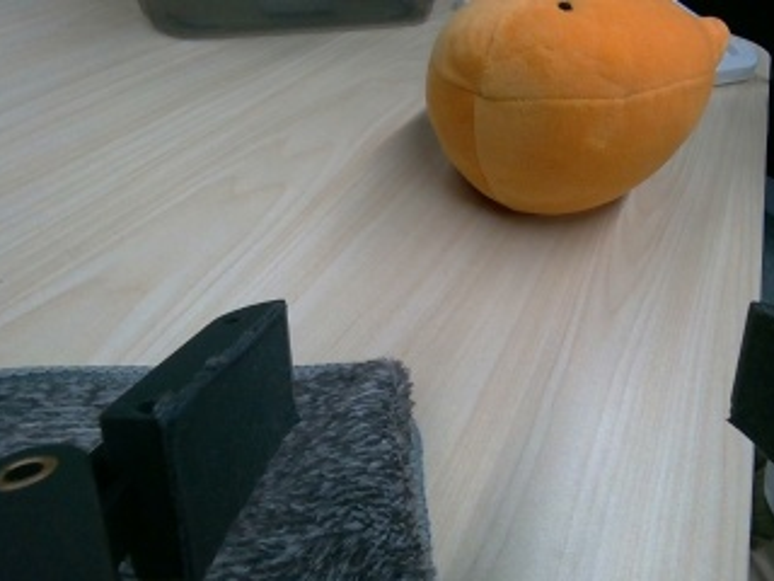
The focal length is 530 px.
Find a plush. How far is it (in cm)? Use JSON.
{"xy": [572, 78], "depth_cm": 20.0}
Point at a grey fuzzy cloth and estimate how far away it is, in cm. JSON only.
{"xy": [330, 524], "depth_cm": 13.1}
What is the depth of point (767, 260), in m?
1.376
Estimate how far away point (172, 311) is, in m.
0.197
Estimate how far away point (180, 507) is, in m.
0.063
